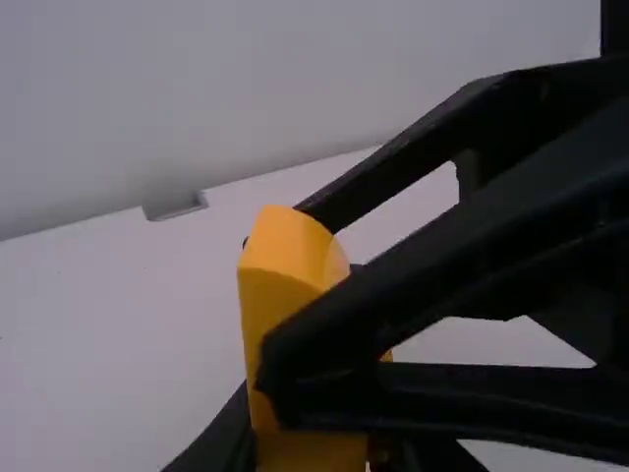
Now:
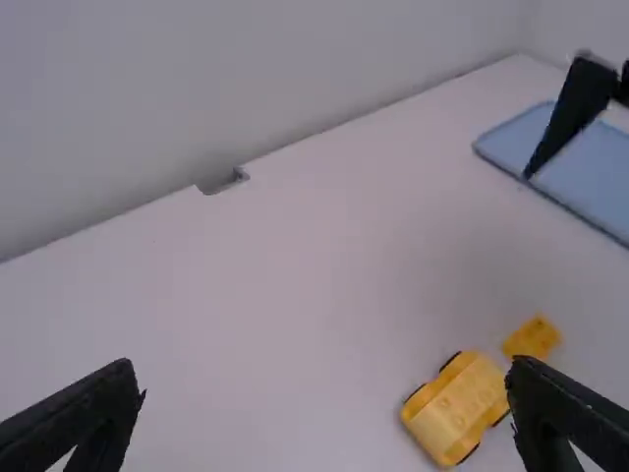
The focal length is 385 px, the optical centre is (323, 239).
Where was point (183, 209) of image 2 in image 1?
[114, 235]
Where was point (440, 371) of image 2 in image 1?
out of view
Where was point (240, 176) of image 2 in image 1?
[197, 203]
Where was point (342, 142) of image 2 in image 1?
[328, 177]
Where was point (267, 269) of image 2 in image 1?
[191, 326]
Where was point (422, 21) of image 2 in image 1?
[438, 52]
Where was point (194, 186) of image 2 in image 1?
[140, 207]
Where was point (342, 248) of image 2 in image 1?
hidden
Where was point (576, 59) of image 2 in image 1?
moved
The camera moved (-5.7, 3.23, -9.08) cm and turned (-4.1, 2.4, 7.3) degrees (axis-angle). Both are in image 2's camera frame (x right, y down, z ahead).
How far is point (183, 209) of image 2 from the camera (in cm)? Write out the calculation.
Same point in image 1: (114, 235)
Lens distortion: small
With the camera's turn undone = (114, 235) rotated by (4.1, -2.4, -7.3) degrees = (92, 235)
Disparity in x = 92 − 183 = -91 px
Pixels from centre = 92 − 323 = -231 px
Depth = (focal length × move right − pixels from centre × move ahead) ÷ disparity = (385 × (-5.7) − (-231) × (-9.08)) ÷ (-91) = (-2194.5 − 2097.48) ÷ (-91) = -4291.98 ÷ (-91) = 47.2 cm
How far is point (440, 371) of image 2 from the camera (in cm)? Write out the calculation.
Same point in image 1: out of view, so can't triangulate
Depth ≈ 35.0 cm
